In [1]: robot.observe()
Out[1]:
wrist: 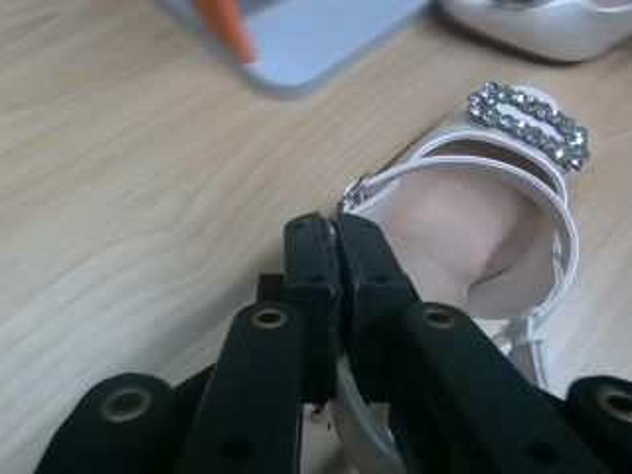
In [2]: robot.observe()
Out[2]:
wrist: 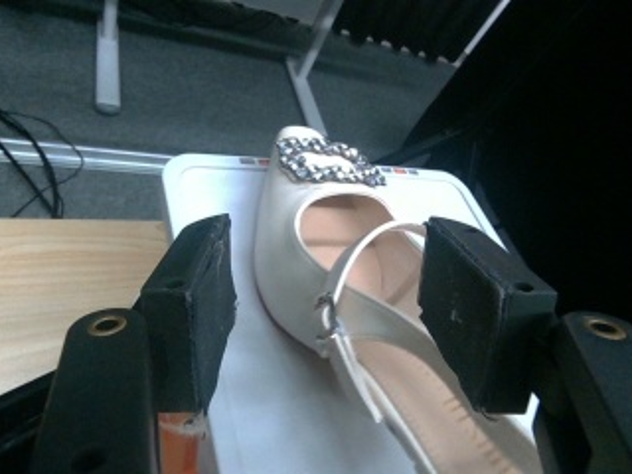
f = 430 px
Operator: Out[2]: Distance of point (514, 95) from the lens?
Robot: 137.7cm
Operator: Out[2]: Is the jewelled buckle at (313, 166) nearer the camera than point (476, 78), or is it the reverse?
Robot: The jewelled buckle at (313, 166)
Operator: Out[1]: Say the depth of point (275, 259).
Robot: 19.8cm
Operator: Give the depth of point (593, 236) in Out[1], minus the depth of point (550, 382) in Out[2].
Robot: 16.0cm
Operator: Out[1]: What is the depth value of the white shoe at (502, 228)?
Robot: 18.7cm
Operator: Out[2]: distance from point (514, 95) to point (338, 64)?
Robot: 98.9cm
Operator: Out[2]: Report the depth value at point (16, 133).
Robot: 109.7cm
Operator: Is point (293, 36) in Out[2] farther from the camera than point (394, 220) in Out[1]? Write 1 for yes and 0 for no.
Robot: 1
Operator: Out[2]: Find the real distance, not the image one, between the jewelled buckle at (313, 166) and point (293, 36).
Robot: 200.8cm
